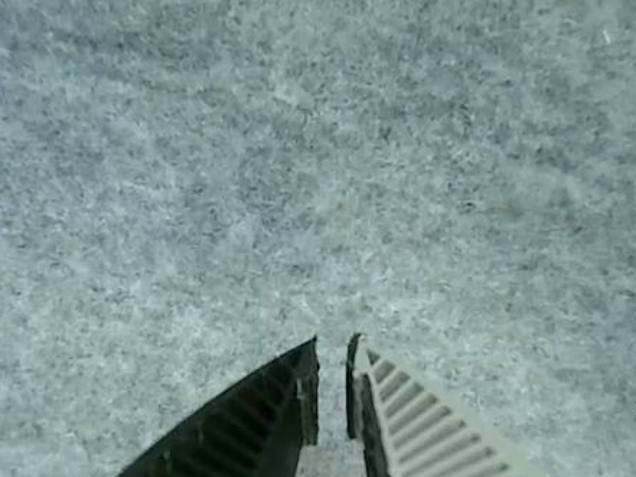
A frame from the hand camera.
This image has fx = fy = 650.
**Question:** What depth would a depth sensor at the camera report for point (482,103) in centimetres?
**Answer:** 14 cm

**Question:** Find the distance between point (93,118) and the camera. Give it in centimetres.
**Answer:** 14 cm

**Question:** how far point (482,103) from point (579,114)
Give it in centimetres.
**Answer:** 2 cm

**Question:** how far away is point (127,402) from point (33,291)
Give it in centimetres.
**Answer:** 3 cm

